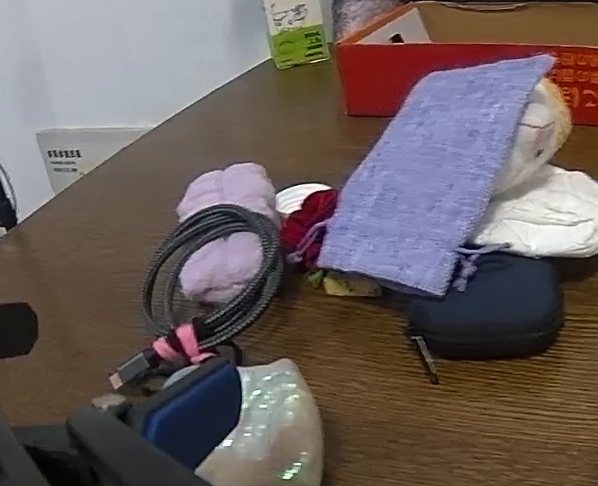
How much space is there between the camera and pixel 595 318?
0.27 m

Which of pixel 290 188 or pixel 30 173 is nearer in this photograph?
pixel 290 188

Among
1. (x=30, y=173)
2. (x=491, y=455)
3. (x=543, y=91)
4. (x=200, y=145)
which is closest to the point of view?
(x=491, y=455)

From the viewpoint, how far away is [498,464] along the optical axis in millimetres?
214

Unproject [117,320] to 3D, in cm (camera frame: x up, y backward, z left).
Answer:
(-4.5, -35.1, 10.8)

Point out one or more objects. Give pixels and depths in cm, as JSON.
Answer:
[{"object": "shell", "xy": [272, 437], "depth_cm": 19.0}]

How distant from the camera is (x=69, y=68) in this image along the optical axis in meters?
1.22

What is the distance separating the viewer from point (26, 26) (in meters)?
1.23

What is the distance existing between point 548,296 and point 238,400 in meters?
0.18

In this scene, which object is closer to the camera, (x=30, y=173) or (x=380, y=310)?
(x=380, y=310)

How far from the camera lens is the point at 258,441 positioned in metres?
0.19

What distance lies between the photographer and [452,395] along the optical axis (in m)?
0.25

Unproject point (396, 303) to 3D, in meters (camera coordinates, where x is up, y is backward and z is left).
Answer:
(-0.031, -0.313, -0.049)

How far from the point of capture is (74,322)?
1.169 ft

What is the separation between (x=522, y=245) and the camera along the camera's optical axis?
0.888ft

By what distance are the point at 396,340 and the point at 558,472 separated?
106mm

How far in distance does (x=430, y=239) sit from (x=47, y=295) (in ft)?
0.87

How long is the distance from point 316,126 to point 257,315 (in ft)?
1.03
